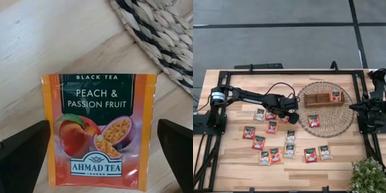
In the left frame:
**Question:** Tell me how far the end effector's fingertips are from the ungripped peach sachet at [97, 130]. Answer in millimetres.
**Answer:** 10 mm

